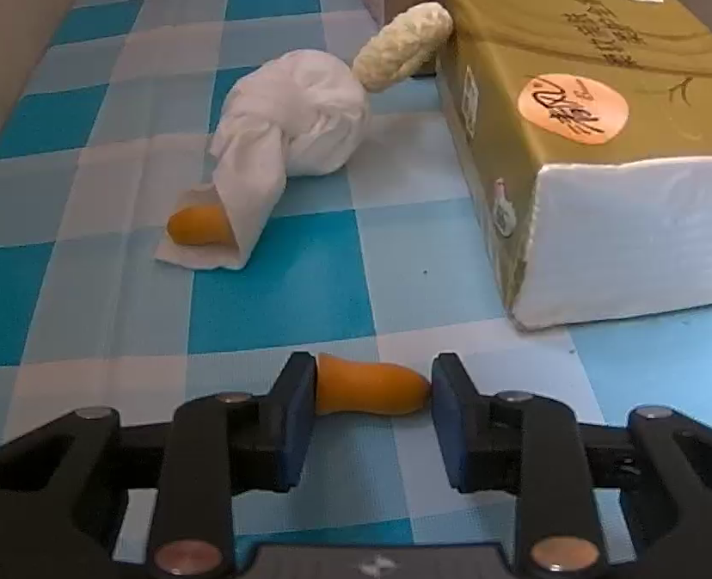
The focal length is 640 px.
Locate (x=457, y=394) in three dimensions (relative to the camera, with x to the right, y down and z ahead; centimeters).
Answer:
(1.9, 2.0, 11.7)

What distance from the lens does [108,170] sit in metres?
0.243

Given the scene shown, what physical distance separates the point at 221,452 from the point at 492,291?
12.7 centimetres

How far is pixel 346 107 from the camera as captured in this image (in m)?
0.213

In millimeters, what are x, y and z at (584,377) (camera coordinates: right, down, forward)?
(64, 26, 172)

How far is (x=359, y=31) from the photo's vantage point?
31.7 cm

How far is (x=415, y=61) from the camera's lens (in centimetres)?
21.3

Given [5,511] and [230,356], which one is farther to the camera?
[230,356]

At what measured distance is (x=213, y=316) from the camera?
0.632 ft

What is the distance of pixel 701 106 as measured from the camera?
0.155 m

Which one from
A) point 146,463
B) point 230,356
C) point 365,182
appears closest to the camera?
point 146,463

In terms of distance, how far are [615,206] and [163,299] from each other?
137 millimetres

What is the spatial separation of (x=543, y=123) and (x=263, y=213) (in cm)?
9.3

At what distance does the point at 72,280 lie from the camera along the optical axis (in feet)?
0.670

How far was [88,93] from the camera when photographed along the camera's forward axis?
0.941ft

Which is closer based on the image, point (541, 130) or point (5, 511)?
point (5, 511)

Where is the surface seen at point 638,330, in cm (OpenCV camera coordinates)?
(8.5, 1.4, 18.1)

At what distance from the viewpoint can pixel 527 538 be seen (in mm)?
66

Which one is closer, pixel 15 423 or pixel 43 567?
pixel 43 567

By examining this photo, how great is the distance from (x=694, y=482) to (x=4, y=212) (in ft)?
0.816

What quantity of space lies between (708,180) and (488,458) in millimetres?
98

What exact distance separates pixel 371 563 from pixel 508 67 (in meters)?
0.147

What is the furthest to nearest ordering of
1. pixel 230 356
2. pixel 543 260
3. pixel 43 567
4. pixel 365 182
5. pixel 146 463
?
pixel 365 182 > pixel 230 356 > pixel 543 260 > pixel 146 463 > pixel 43 567
